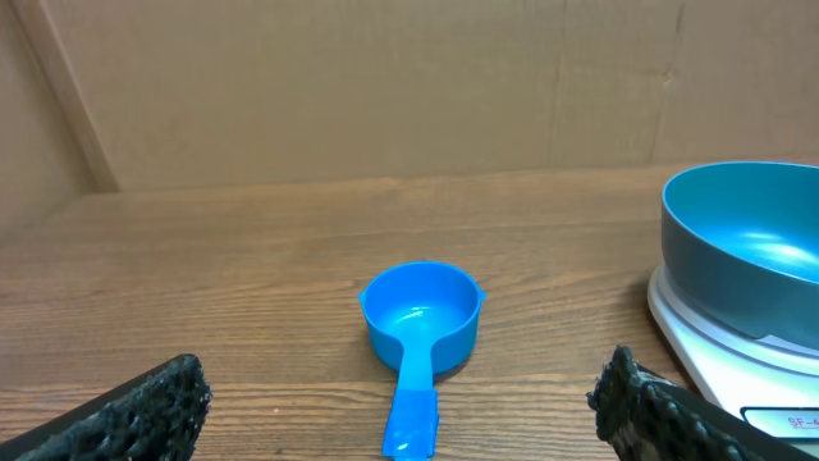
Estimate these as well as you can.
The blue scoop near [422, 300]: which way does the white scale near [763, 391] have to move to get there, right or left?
left
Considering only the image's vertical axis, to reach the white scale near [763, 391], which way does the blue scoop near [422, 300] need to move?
down
